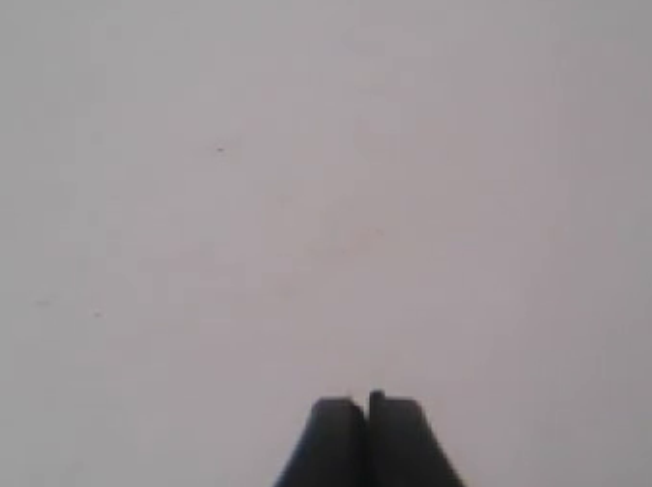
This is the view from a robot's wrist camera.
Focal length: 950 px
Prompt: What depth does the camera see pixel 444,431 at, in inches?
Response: Approximately 9.4 inches.

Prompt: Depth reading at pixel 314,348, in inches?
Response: I'd estimate 10.2 inches.

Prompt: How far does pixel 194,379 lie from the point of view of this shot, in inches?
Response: About 10.0 inches from the camera.

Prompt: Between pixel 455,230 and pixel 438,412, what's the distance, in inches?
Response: That's roughly 2.5 inches.

